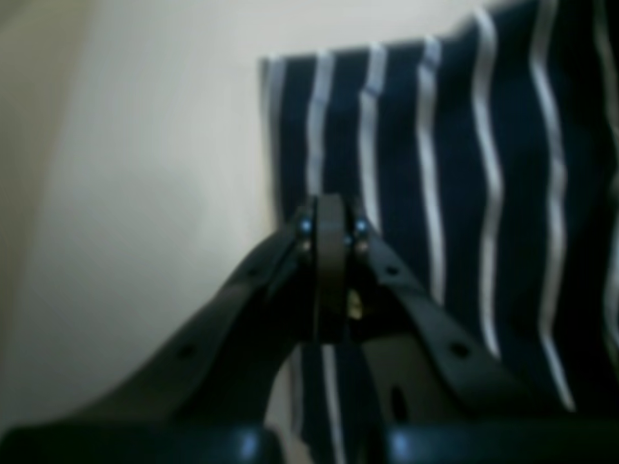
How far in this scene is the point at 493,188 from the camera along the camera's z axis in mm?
174

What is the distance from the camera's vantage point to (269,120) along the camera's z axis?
0.650ft

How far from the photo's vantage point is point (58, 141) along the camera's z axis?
24.9 cm

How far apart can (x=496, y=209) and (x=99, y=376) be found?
0.259 meters

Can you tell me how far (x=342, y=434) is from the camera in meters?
0.185

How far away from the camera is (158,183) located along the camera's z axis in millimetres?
221

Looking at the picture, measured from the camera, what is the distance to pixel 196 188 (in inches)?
8.36

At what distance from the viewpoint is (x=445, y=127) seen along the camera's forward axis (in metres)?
0.179

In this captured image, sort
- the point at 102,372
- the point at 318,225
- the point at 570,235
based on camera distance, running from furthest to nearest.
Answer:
the point at 102,372 > the point at 570,235 > the point at 318,225

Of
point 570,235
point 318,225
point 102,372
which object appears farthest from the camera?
point 102,372

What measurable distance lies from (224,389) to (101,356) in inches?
8.33

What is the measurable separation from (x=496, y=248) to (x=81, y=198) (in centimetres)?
25.8

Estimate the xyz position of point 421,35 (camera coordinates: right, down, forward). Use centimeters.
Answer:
(5.7, -10.1, 17.7)

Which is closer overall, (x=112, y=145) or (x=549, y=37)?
(x=549, y=37)

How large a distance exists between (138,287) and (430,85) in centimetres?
20.7

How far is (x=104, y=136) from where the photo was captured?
0.236 m

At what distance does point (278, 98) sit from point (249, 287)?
0.146 meters

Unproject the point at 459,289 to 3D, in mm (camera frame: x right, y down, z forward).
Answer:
(77, 30, 176)

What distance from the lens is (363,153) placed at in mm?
187

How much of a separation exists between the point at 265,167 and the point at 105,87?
0.429 ft

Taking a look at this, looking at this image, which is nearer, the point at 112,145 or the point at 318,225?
the point at 318,225

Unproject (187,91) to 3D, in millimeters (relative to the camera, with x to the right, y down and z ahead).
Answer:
(-74, -85, 217)
